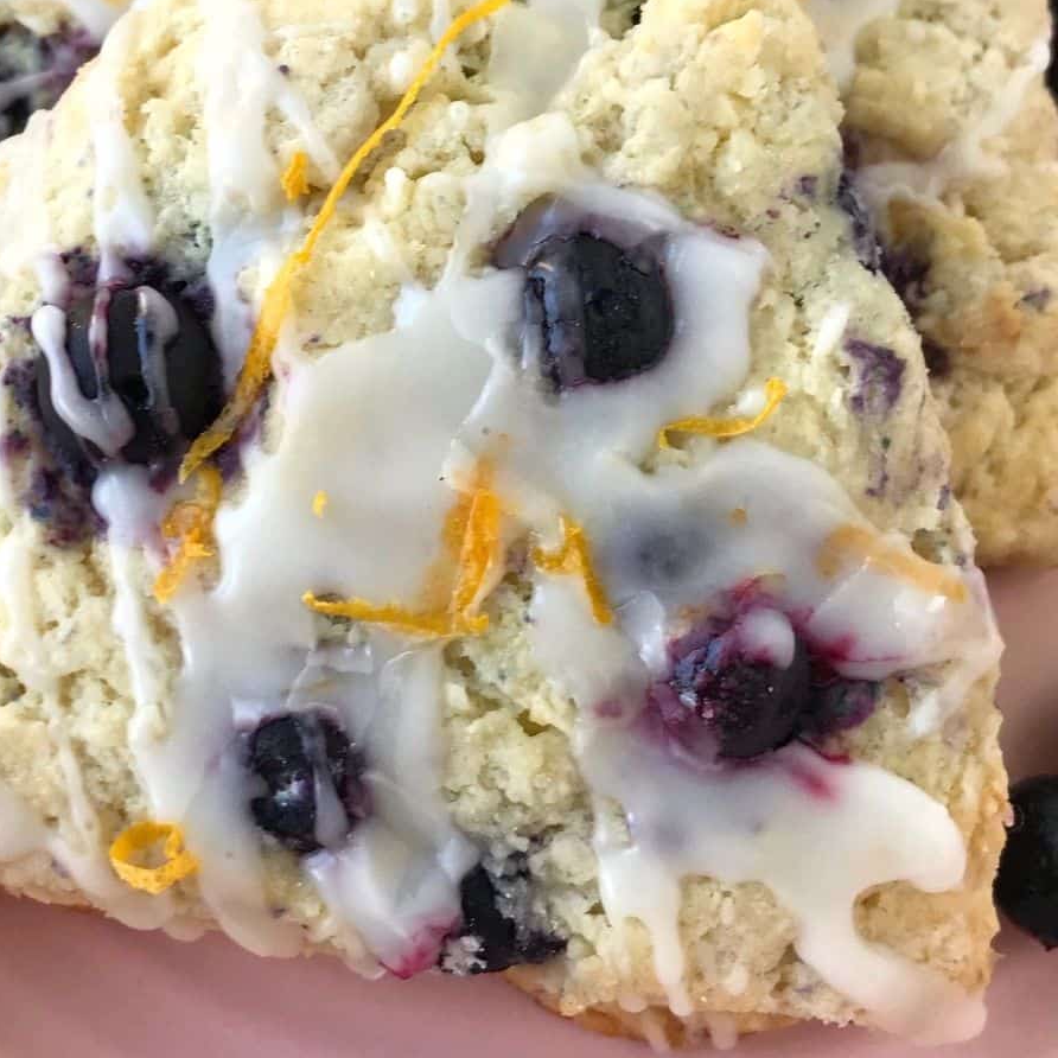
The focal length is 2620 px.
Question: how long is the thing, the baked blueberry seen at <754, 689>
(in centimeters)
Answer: 1.7 cm.

